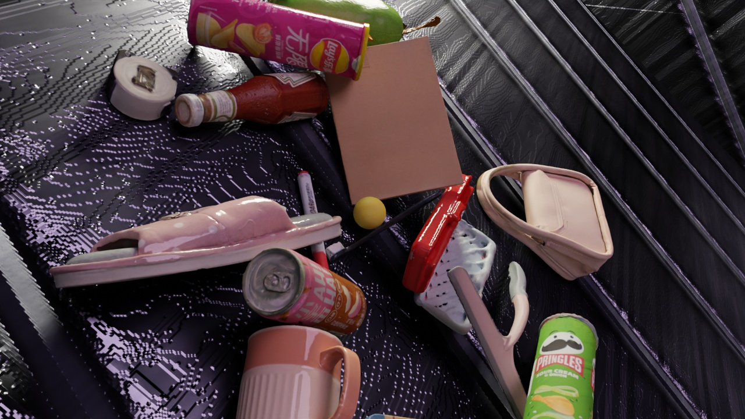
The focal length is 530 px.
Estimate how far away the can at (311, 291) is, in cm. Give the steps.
Opposite edges: (243, 273), (366, 310)
True size ≈ 11.6 cm
Apparent size = sqrt((366 - 243)^2 + (310 - 273)^2) = 128 px
Distance = focal length * true size / apparent size = 530 * 11.6 / 128 = 48.0 cm
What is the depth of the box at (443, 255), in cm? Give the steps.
Opposite edges: (470, 177), (426, 310)
True size ≈ 18.1 cm
Apparent size = sqrt((470 - 426)^2 + (310 - 177)^2) = 140 px
Distance = focal length * true size / apparent size = 530 * 18.1 / 140 = 68.5 cm
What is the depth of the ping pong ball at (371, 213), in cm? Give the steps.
Opposite edges: (369, 196), (369, 230)
True size ≈ 4.1 cm
Apparent size = 230 - 196 = 34 px
Distance = focal length * true size / apparent size = 530 * 4.1 / 34 = 63.9 cm
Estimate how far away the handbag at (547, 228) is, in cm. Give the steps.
Opposite edges: (496, 166), (610, 258)
True size ≈ 24.7 cm
Apparent size = sqrt((610 - 496)^2 + (258 - 166)^2) = 146 px
Distance = focal length * true size / apparent size = 530 * 24.7 / 146 = 89.7 cm
